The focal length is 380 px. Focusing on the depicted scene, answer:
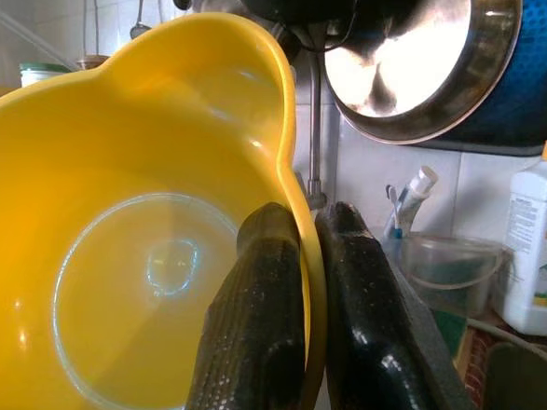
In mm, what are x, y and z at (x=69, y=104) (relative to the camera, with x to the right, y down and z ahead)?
(-60, -29, 108)

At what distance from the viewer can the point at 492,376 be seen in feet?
1.428

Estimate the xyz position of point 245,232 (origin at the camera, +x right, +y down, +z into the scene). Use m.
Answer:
(-0.006, 0.006, 0.080)

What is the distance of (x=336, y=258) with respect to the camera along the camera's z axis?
0.070 metres

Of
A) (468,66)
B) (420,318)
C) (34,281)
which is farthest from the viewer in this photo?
(468,66)

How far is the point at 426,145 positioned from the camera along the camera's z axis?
0.547 meters

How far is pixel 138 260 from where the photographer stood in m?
0.142

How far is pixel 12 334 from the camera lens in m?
0.131

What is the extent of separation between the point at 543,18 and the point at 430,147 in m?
0.195

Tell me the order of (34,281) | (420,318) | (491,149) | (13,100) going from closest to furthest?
(420,318), (13,100), (34,281), (491,149)

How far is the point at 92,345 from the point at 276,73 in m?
0.118

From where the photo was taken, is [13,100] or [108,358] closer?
[13,100]

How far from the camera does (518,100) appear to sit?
451 millimetres

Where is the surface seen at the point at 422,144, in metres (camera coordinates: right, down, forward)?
(0.217, -0.088, 0.548)

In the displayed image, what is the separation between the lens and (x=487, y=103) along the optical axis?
46.3cm

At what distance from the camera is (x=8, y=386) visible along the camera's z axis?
12.6cm

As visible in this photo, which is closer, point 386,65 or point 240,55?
point 240,55

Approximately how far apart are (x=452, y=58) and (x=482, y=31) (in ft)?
0.130

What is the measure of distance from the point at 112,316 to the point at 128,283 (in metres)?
0.013

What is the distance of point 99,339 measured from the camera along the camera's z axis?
0.139 m

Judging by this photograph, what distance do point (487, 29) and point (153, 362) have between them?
1.576 ft

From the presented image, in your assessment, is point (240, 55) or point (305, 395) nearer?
point (305, 395)

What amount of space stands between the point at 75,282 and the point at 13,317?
0.022 metres
